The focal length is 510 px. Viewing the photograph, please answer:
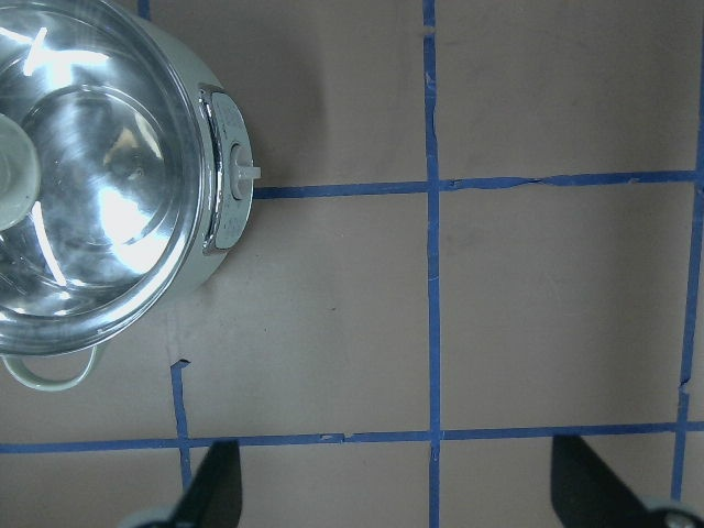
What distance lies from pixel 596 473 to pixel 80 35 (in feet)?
1.266

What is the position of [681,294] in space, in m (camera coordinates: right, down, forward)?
(0.297, 0.031, 0.467)

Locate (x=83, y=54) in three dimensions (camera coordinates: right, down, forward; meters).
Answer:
(-0.196, -0.147, 0.360)

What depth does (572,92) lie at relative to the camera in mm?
439

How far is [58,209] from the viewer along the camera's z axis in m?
0.412

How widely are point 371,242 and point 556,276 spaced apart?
172 mm

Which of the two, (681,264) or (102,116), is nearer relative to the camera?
(102,116)

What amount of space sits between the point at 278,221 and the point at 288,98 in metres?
0.108

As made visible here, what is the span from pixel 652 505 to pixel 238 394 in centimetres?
42.3

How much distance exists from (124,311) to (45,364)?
8.56 inches

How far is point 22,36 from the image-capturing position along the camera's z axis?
1.153ft

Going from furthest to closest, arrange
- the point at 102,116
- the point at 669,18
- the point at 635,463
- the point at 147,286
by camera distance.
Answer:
1. the point at 635,463
2. the point at 669,18
3. the point at 102,116
4. the point at 147,286

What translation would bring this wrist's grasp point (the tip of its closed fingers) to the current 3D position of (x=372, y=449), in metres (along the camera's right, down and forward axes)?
(0.002, 0.124, 0.335)

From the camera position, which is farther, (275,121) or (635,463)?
(635,463)

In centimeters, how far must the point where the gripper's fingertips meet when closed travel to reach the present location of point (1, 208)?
26.3

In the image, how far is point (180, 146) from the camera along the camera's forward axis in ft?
1.074

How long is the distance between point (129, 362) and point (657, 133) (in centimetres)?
52.4

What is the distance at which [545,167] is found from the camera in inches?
17.69

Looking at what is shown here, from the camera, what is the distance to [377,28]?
431 millimetres

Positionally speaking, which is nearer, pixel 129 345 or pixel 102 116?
pixel 102 116

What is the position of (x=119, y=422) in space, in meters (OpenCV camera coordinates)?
(-0.232, 0.157, 0.492)

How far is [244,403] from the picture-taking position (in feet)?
1.601

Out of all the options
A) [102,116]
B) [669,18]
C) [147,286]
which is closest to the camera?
[147,286]

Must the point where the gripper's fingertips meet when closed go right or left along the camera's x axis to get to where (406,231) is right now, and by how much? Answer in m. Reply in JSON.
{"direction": "right", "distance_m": 0.032}

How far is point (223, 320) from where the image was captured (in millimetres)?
475

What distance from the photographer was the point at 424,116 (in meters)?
0.443

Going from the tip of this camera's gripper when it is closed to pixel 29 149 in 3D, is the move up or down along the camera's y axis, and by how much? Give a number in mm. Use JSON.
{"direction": "up", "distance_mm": 123}
